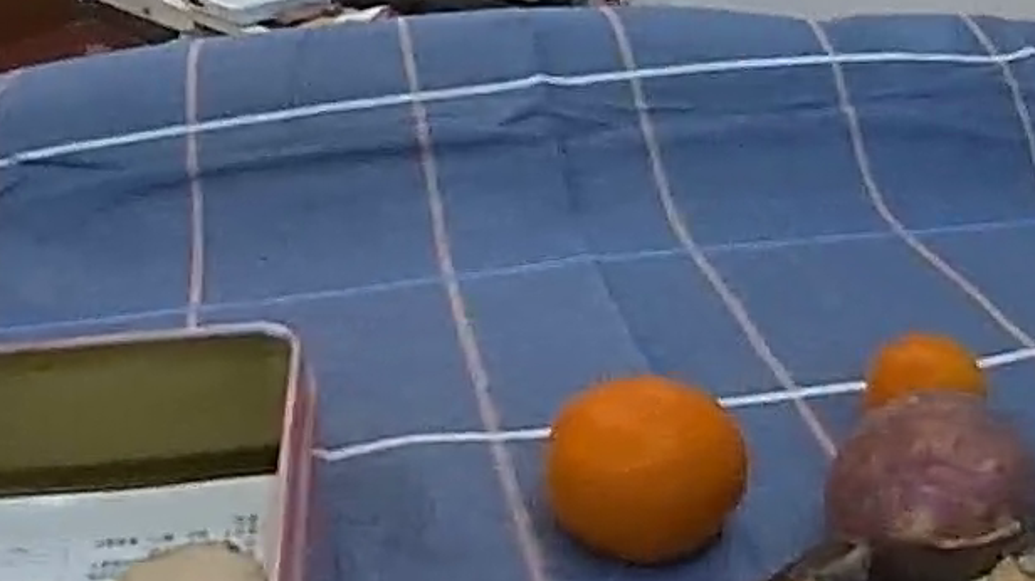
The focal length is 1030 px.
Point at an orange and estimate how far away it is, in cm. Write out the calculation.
Location: (647, 454)
Opposite edges: (546, 470), (748, 470)
Size in pixels = 748 - 546 = 202 px
True size ~ 4.6 cm
Distance = focal length * true size / size in pixels = 1030 * 4.6 / 202 = 23.5 cm
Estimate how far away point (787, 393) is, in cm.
29.1
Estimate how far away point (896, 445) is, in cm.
20.6
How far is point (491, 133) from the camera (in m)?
0.388
